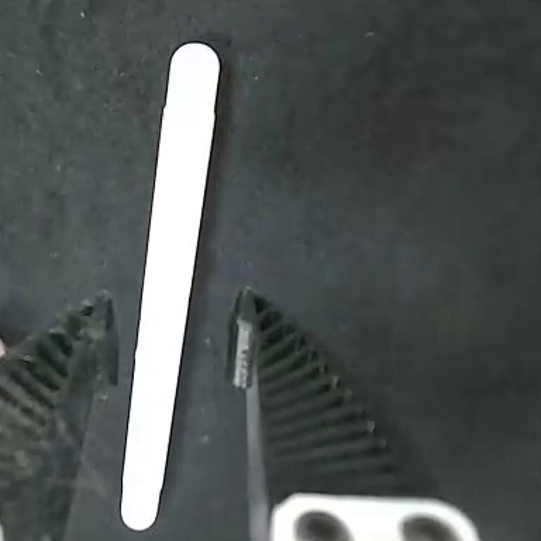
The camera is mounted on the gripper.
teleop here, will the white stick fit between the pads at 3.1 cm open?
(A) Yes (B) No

A

